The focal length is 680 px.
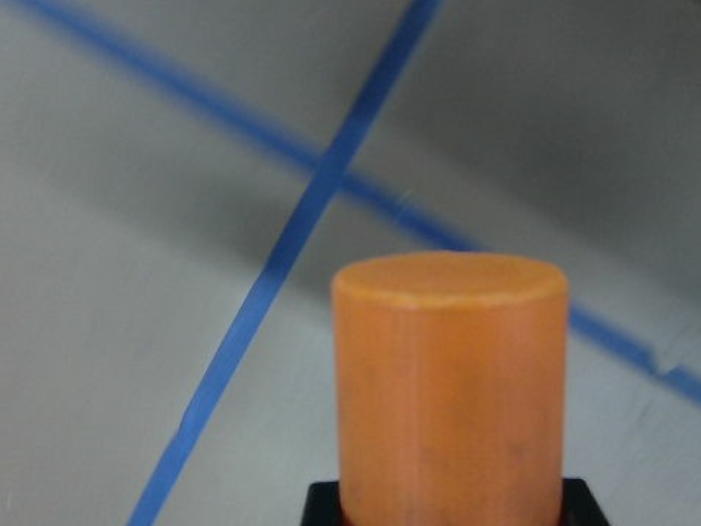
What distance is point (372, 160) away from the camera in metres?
0.26

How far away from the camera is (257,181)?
26.5cm

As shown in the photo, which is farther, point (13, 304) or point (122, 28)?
point (13, 304)

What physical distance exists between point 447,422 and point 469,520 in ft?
0.06

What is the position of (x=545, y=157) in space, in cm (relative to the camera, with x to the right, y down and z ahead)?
(7.5, -4.0, 25.8)

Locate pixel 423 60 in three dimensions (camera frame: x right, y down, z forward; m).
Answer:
(0.027, -0.075, 0.254)

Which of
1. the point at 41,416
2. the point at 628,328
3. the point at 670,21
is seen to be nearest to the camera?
the point at 670,21

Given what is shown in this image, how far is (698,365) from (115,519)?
0.829 feet

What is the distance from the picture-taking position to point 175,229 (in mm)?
270

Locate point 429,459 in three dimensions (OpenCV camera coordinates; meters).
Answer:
(0.015, 0.036, 0.124)

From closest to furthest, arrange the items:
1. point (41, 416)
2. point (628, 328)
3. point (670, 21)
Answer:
point (670, 21) → point (628, 328) → point (41, 416)

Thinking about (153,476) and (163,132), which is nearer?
(163,132)

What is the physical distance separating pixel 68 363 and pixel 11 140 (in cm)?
9.0

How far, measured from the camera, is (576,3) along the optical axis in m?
0.25

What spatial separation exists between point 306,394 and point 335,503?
0.450 feet

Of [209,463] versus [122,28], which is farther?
[209,463]

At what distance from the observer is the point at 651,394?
0.27 m

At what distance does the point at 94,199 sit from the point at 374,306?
7.08 inches

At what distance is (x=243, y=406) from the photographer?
0.28 meters

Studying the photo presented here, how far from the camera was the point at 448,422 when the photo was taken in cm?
12.3

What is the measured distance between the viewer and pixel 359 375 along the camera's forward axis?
13.1 cm

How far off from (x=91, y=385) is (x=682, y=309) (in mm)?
241

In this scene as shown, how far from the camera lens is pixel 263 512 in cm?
29.2
